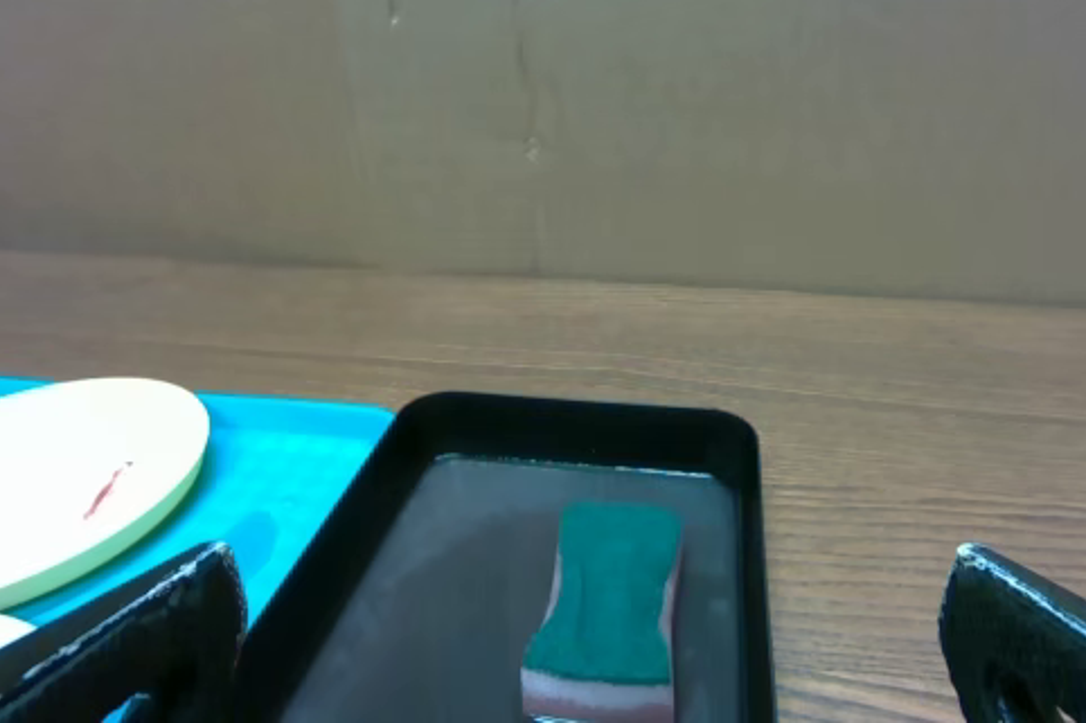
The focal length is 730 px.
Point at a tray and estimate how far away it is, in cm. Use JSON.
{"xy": [397, 625], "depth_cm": 30.9}
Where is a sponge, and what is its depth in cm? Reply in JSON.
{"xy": [598, 670], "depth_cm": 25.7}
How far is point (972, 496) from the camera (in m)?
0.375
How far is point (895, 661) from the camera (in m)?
0.290
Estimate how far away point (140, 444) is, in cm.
41.7
